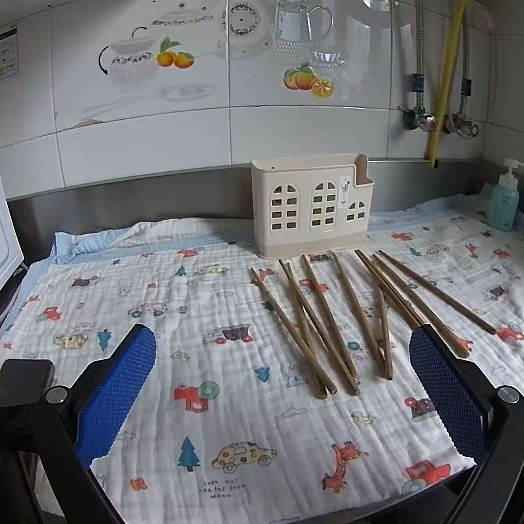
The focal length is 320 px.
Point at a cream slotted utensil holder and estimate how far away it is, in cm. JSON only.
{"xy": [311, 213], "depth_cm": 47.4}
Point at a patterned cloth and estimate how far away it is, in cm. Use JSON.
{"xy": [228, 420], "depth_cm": 23.9}
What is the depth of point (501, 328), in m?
0.32
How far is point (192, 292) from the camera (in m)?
0.41
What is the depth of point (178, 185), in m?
0.53
